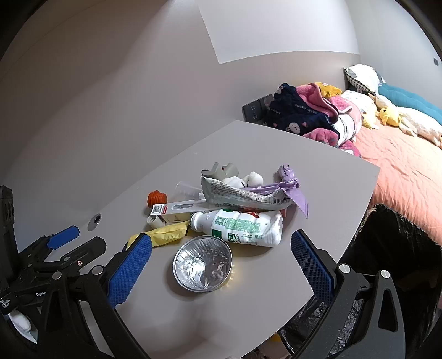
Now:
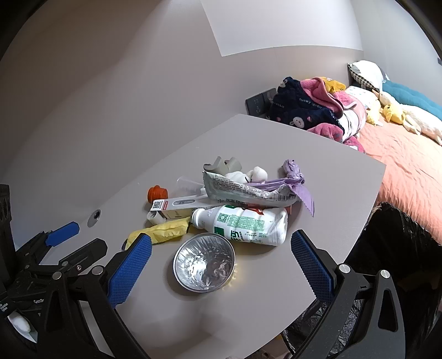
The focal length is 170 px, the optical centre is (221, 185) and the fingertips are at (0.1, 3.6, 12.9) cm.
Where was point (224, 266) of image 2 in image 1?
[222, 267]
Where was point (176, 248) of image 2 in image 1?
[175, 251]
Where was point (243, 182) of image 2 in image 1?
[239, 187]
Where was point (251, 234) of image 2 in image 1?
[247, 236]
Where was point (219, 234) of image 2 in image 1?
[217, 236]
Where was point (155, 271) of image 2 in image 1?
[155, 273]
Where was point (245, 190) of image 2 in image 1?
[241, 194]
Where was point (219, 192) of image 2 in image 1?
[216, 197]
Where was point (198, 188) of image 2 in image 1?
[196, 193]
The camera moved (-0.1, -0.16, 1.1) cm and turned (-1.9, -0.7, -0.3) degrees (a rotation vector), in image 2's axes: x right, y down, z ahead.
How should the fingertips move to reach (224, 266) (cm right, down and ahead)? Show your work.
Same point in image 1: (222, 267)
Lens distortion: small
Without the rotation = (222, 267) rotated by (1.9, 0.7, 0.3) degrees = (224, 260)
Disparity in y = 260 − 266 = -6 px, too small to triangulate
Estimated depth ≈ 21.3 cm
Right of the camera ≈ 0.4 cm
Down from the camera ≈ 10.9 cm
Offset = (right, down, depth) − fingertips = (0.4, 10.9, 21.3) − (0.1, 3.6, 12.9) = (0.3, 7.3, 8.4) cm
Between the fingers? no
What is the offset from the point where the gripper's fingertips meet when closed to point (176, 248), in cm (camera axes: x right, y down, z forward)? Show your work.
Same point in image 1: (175, 251)
Lens distortion: small
Without the rotation = (175, 251) rotated by (1.9, 0.7, 0.3) degrees = (177, 244)
Disparity in y = 244 − 248 = -4 px, too small to triangulate
Estimated depth ≈ 25.6 cm
Right of the camera ≈ -7.4 cm
Down from the camera ≈ 10.3 cm
Offset = (right, down, depth) − fingertips = (-7.4, 10.3, 25.6) − (0.1, 3.6, 12.9) = (-7.5, 6.7, 12.7) cm
Between the fingers? no
